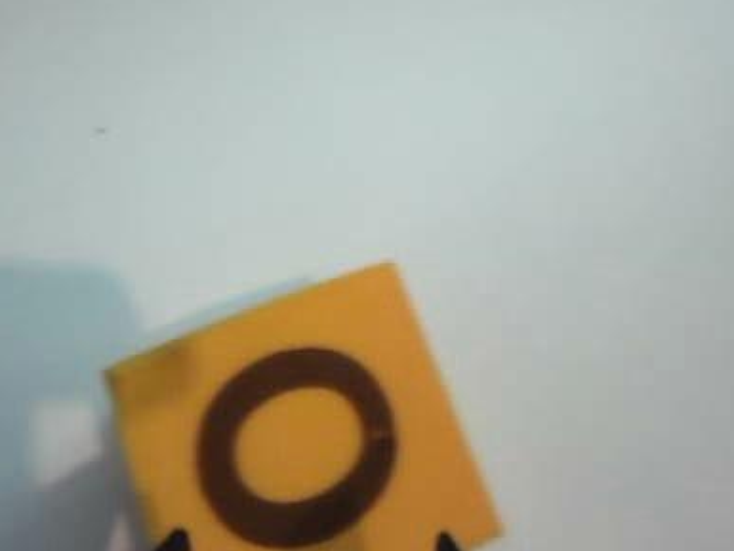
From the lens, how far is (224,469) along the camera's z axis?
5.25 inches

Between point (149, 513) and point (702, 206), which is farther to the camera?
point (702, 206)

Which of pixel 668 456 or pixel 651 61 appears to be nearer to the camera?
pixel 668 456

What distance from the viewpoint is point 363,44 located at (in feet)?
0.695

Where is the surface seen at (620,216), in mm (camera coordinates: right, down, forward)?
(63, -15, 211)

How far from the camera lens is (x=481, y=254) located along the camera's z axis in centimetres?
20.3

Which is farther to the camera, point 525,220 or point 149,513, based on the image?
point 525,220

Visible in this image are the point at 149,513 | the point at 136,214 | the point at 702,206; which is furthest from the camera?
the point at 702,206

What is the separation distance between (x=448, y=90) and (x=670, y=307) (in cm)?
7.5

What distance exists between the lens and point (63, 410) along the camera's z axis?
0.179 m

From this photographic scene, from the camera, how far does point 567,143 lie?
0.214m

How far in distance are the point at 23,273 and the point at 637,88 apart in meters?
0.155

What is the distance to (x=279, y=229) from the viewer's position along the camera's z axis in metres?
0.196

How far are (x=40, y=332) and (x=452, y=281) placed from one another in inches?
3.51

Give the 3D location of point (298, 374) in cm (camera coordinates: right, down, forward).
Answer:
(-1.1, 1.6, 13.9)

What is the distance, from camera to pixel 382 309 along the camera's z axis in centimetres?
14.4

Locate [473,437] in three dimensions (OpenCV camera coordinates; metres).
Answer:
(0.023, 0.035, 0.191)

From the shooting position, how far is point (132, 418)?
0.436 feet

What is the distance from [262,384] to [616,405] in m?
0.096

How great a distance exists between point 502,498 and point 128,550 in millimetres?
77

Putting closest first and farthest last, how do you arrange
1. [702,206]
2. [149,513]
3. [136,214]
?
[149,513]
[136,214]
[702,206]

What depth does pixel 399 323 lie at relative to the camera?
0.473ft

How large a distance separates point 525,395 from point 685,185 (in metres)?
0.070
